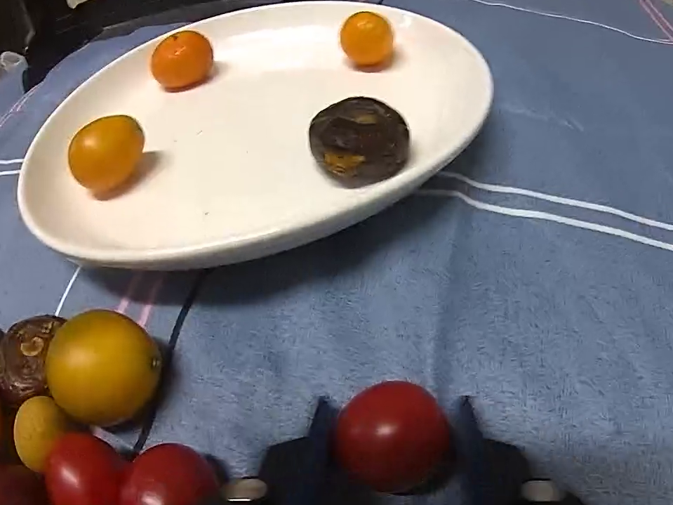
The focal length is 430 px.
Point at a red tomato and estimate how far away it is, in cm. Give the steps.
Location: (391, 431)
Edge pixels: (346, 404), (439, 466)
Size in pixels = √((439 - 346)² + (466 - 404)²) = 112 px
Physical size ≈ 2.8 cm
Depth = focal length · physical size / size in pixels = 430 · 2.8 / 112 = 10.8 cm
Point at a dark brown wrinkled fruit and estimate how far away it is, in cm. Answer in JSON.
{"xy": [359, 140], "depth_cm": 16.3}
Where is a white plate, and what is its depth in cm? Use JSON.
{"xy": [231, 187], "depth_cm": 18.1}
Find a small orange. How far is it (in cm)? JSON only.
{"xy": [180, 60], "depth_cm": 22.1}
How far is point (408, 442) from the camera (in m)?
0.10
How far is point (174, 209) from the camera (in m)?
0.17
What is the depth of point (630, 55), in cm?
29.2
